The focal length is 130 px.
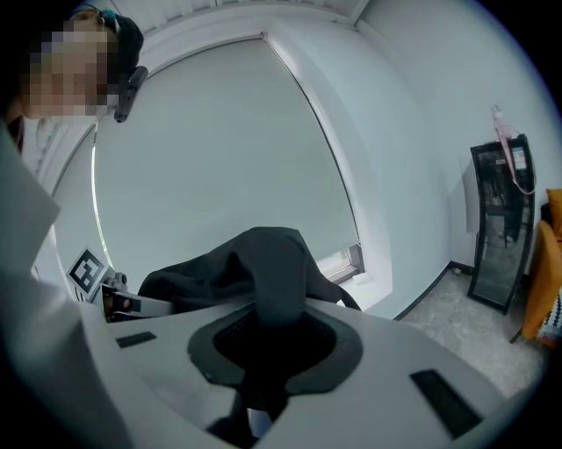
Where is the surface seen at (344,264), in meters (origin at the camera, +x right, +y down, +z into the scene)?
(0.477, 0.287, 0.917)

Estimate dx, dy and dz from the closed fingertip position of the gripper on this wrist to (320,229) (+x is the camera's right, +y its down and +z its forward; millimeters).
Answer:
(218, -37, 574)

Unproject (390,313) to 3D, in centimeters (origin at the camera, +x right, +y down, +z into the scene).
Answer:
(65.9, 52.7, 57.3)

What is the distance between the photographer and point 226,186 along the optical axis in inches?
23.58

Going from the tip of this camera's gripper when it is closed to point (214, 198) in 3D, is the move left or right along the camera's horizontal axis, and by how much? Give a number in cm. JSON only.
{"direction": "left", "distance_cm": 31.5}

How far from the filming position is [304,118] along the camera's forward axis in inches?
24.17

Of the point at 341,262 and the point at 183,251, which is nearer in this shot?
the point at 183,251

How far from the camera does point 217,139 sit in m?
0.566

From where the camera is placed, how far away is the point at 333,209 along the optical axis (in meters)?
0.679

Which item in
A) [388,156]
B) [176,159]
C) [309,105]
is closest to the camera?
[388,156]

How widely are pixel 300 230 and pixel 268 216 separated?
17.9 cm

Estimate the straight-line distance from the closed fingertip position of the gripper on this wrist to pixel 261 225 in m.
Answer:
0.543

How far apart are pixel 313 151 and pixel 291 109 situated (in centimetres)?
28.6

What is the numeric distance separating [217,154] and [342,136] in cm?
63.6

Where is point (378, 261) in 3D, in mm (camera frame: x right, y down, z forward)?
(540, 198, 628)

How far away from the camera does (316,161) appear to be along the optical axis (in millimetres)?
645

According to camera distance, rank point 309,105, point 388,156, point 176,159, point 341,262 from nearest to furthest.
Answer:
point 388,156 < point 176,159 < point 309,105 < point 341,262

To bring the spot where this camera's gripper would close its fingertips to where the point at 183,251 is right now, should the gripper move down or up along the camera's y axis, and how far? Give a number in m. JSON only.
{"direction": "down", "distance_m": 0.078}

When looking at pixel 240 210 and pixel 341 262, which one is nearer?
pixel 240 210

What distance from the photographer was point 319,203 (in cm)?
66.7

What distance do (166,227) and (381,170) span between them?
42.93 inches

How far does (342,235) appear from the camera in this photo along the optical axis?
2.298 ft

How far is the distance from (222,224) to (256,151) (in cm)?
40.3

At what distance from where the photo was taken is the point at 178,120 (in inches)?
20.30

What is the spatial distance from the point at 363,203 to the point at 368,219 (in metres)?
0.091

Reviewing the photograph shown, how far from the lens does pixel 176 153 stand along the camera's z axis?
0.540 meters
